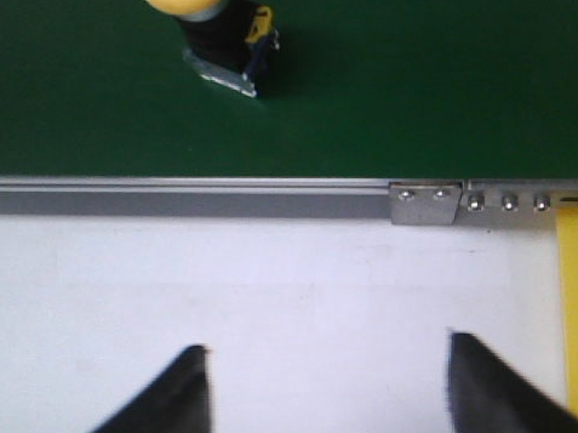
1. Sideways move to line up with the metal bracket near (x=419, y=205), please.
For the fingers to line up with the metal bracket near (x=419, y=205), the hand should shift 0.043 metres to the right.
2. distance from camera to the metal bracket near (x=419, y=205)?
From the lens, the metal bracket near (x=419, y=205) is about 0.292 metres away.
